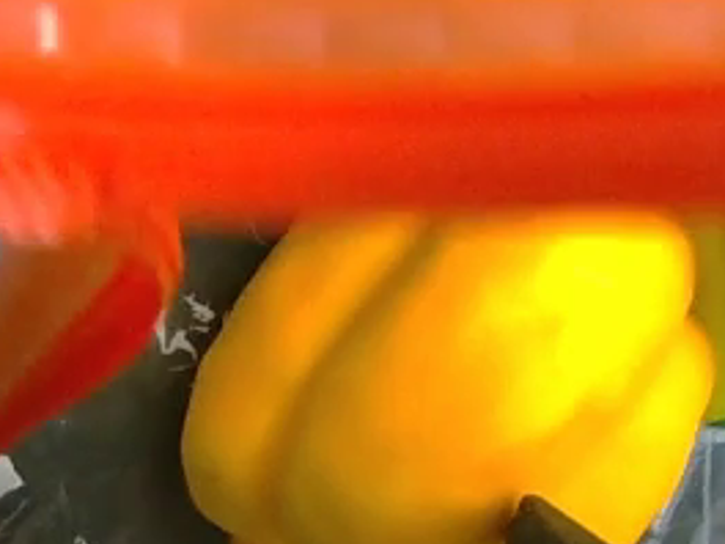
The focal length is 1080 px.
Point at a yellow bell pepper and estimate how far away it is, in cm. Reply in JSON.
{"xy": [410, 375], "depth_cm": 14.3}
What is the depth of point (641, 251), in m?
0.152
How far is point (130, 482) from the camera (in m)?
0.170
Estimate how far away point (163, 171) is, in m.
0.114
